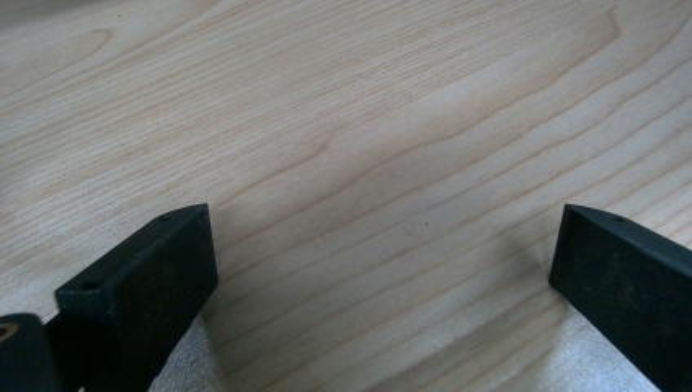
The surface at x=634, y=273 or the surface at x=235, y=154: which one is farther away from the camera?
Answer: surface at x=235, y=154
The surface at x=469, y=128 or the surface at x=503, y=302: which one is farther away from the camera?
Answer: surface at x=469, y=128
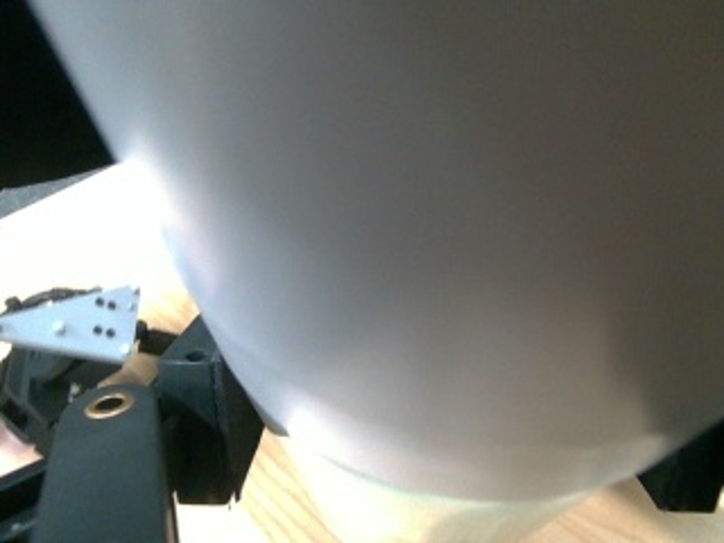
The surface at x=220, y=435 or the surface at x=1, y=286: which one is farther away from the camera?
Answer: surface at x=1, y=286
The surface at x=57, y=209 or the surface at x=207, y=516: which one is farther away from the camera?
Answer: surface at x=57, y=209
